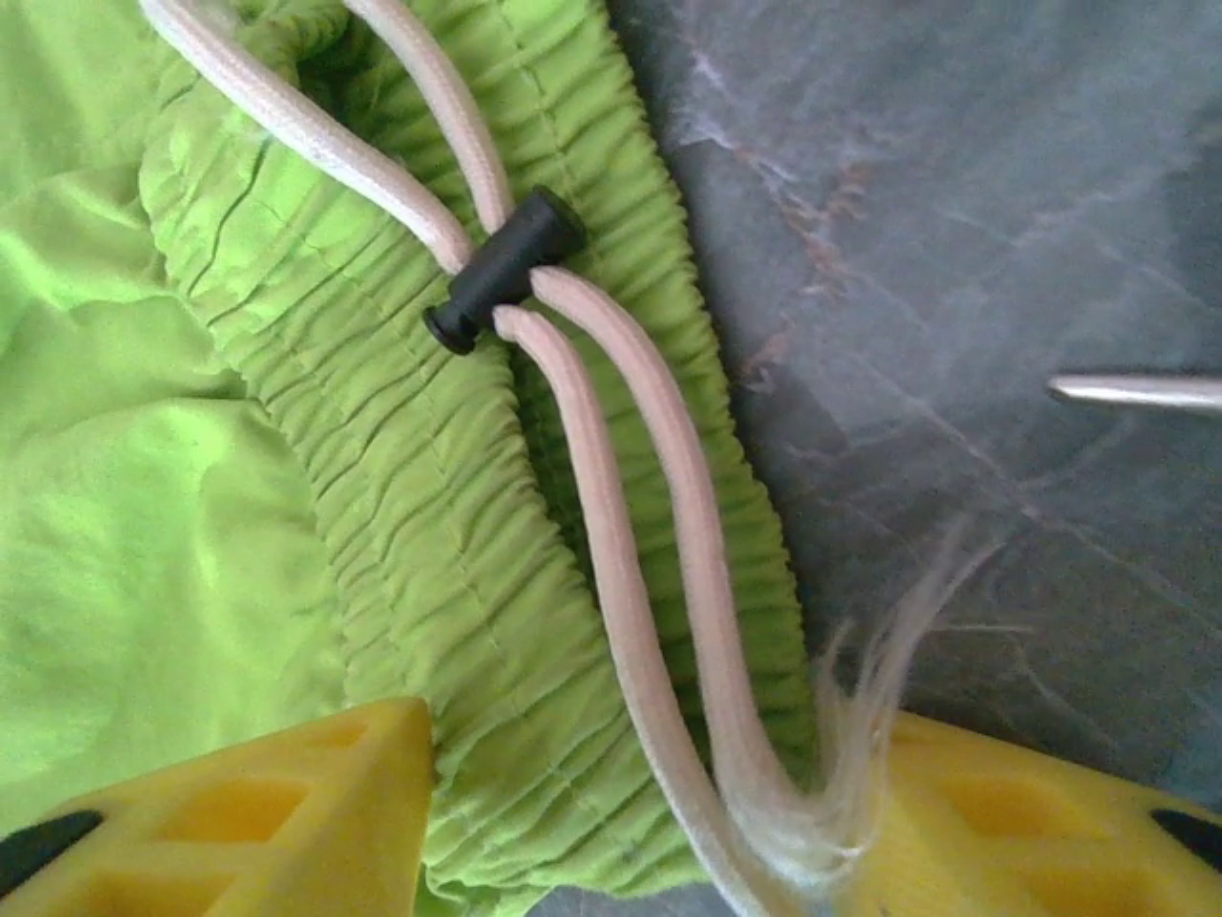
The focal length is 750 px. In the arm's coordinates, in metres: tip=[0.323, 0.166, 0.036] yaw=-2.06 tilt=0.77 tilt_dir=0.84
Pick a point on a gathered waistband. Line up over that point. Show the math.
Gathered waistband: pixel (411, 497)
Going straight down, the gripper lands at: (621, 733)
Error right in the image ≈ -0.035 m
Error up in the image ≈ 0.025 m
Image right, in the arm's axes = (cos(yaw), sin(yaw)) = (cos(-2.06), sin(-2.06)) = (-0.470, -0.883)
Image up, in the arm's axes = (-sin(yaw), cos(yaw)) = (0.883, -0.470)
Move = error right × image right + error up × image up = -0.035 × (-0.470, -0.883) + 0.025 × (0.883, -0.470) = (0.039, 0.019) m
New position = tip + move = (0.323, 0.166) + (0.039, 0.019) = (0.362, 0.185) m
Distance to move = √(0.039² + 0.019²) = 0.043 m
Lined up before the move (within 0.02 m)? 0.043 ≥ 0.02, so no
